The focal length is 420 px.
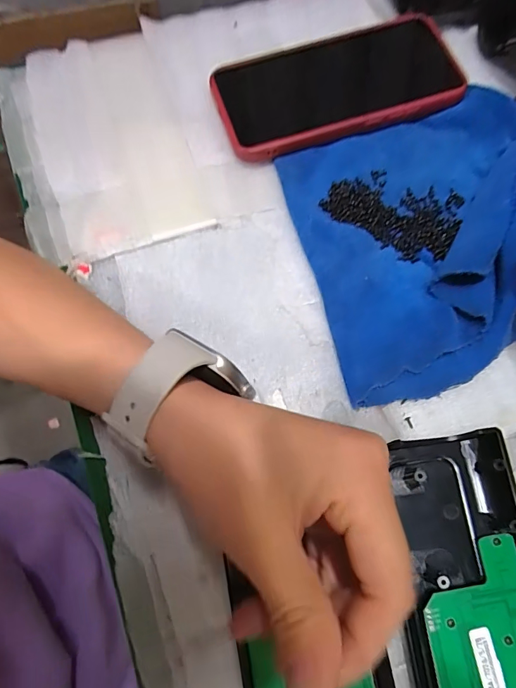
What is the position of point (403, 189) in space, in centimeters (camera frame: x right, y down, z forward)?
(9.8, -10.0, 28.0)

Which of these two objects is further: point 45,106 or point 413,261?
point 45,106

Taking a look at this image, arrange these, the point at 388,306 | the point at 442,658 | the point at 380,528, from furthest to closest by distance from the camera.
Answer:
1. the point at 388,306
2. the point at 442,658
3. the point at 380,528

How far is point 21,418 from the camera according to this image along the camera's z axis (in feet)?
3.696

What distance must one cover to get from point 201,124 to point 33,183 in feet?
0.385

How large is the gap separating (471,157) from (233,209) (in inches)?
6.46

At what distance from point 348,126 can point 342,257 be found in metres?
0.091

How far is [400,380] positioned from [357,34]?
0.251 meters

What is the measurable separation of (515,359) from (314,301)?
0.412 feet

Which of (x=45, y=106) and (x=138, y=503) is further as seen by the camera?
(x=45, y=106)

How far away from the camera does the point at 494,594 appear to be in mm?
183

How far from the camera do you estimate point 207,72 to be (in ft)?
1.030

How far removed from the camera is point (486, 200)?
0.250 m

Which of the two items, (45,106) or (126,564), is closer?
(126,564)

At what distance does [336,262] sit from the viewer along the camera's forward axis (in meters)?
0.261

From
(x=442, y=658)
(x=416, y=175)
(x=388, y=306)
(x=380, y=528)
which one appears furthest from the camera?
(x=416, y=175)

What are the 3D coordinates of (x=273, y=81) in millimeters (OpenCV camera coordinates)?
(15, -190, 332)

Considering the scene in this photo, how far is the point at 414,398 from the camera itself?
231 millimetres

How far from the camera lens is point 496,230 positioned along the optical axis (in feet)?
0.765

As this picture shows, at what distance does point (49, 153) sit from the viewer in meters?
0.307

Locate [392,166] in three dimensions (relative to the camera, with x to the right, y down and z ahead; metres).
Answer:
(0.092, -0.116, 0.286)

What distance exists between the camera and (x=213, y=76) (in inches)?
12.38

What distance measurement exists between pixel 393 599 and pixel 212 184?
0.853 feet
